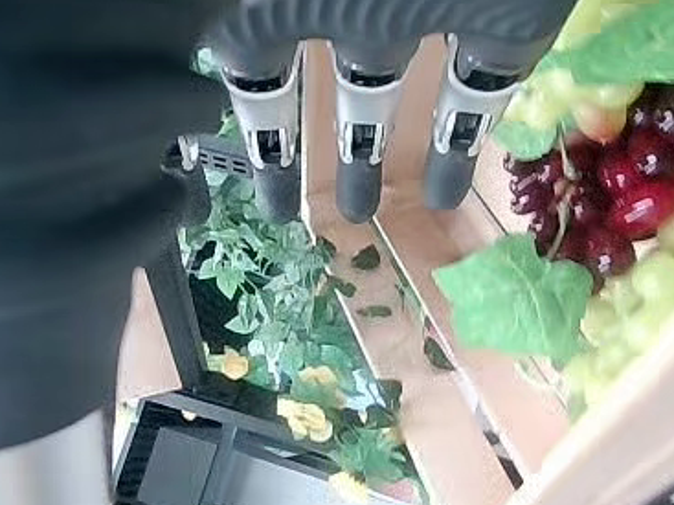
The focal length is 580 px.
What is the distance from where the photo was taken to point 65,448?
0.233ft

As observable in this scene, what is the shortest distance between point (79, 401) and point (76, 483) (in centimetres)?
2.2

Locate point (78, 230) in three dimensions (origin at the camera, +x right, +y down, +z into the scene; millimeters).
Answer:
(-27, -2, 59)

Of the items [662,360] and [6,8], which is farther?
[662,360]

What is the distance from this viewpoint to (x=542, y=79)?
188mm

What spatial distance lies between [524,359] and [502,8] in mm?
166

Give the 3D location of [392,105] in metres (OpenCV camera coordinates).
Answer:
(0.013, -0.034, 0.150)

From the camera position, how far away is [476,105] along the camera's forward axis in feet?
0.440

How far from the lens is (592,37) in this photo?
169mm

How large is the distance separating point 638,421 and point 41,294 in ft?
0.435

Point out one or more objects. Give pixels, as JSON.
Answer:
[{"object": "red grapes", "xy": [638, 190]}]

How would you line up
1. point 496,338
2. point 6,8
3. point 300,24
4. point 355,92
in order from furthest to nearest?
point 496,338
point 355,92
point 300,24
point 6,8

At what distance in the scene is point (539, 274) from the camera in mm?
207

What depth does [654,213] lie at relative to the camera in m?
0.183

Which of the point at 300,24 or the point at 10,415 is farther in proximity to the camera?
the point at 300,24

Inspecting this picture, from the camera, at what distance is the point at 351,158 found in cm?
17.1

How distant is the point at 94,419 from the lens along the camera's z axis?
0.076 m

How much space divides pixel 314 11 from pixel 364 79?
49 mm
